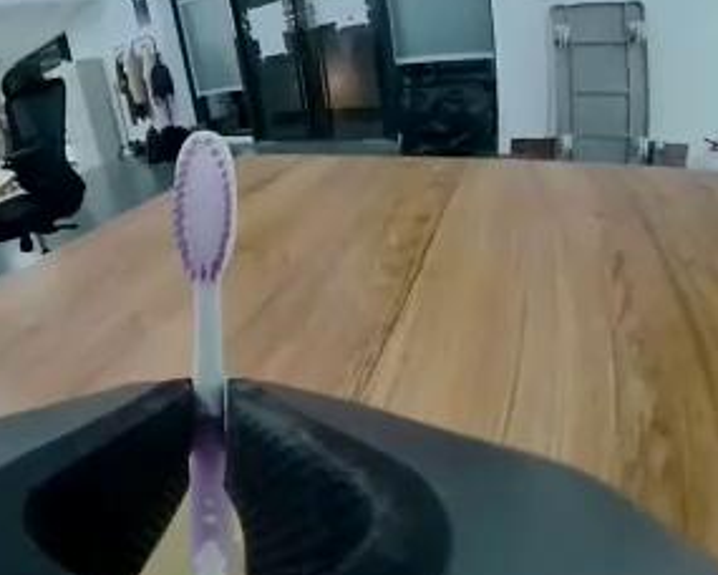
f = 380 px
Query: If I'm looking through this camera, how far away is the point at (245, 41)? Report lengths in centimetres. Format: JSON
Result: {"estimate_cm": 312.8}
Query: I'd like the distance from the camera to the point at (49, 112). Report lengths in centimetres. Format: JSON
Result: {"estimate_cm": 114.7}
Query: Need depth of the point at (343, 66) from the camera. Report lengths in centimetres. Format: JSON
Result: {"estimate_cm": 297.8}
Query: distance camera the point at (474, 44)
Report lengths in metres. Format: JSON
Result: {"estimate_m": 2.538}
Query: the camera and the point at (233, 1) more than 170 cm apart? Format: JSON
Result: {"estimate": true}
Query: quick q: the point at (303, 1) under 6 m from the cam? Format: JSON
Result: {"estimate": true}
